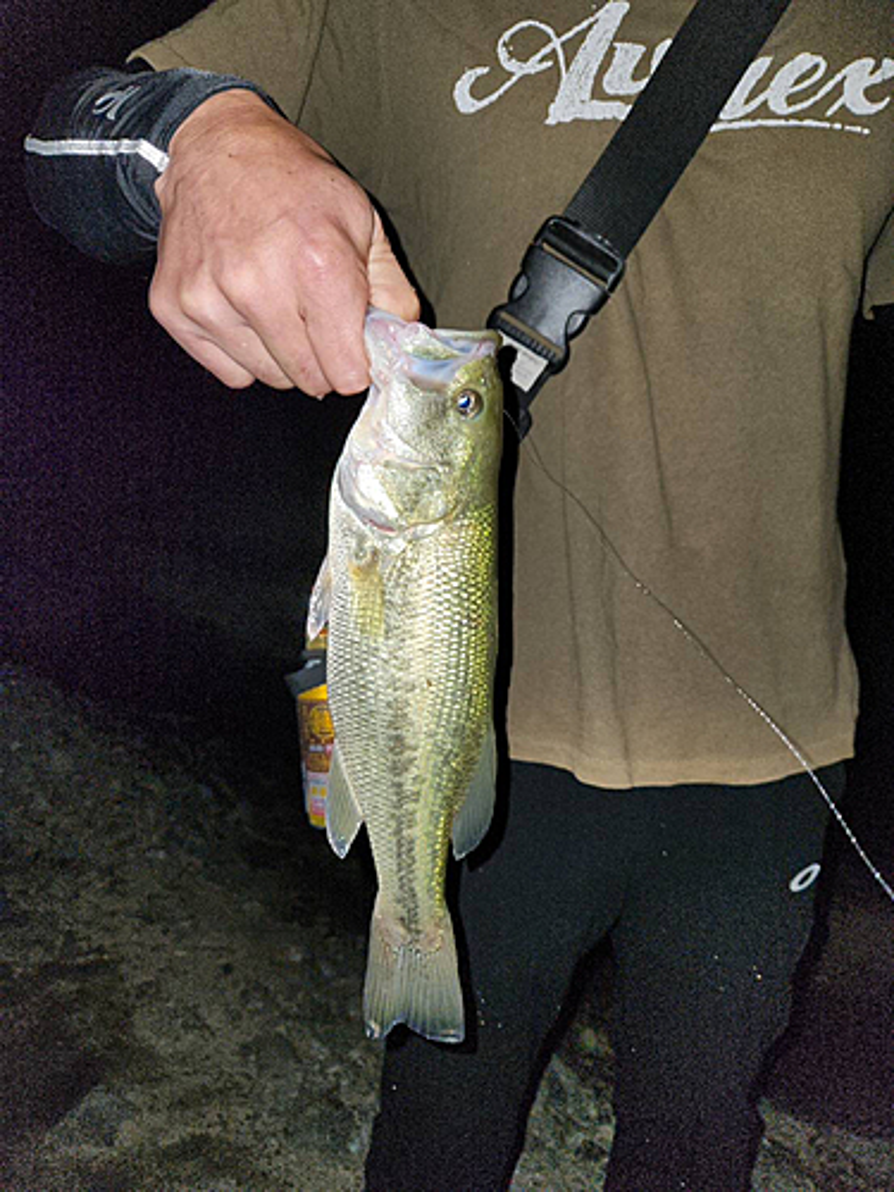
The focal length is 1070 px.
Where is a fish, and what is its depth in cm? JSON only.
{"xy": [416, 652], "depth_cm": 45.9}
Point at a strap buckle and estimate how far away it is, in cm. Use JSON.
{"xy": [554, 301], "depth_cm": 50.6}
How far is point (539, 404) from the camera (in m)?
0.548
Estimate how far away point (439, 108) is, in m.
0.517
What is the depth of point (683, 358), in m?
0.531
